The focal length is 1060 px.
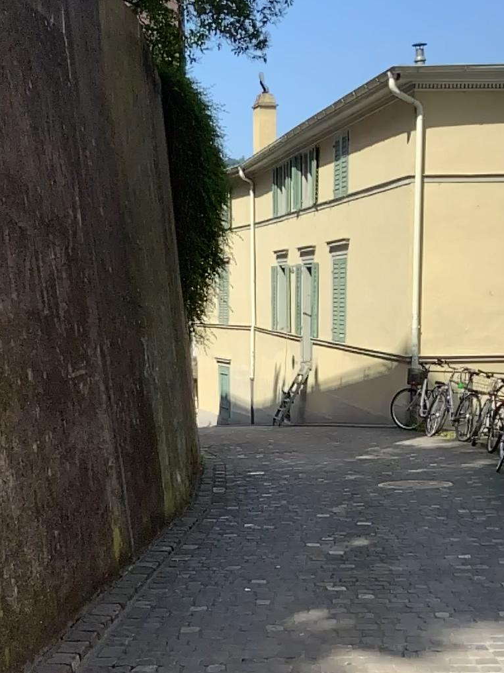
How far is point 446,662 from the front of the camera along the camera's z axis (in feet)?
13.9

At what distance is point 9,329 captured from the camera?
444cm

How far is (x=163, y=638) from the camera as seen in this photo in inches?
185

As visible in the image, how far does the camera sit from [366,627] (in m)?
4.80

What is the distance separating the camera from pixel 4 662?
3967mm

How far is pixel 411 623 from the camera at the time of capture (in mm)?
4862
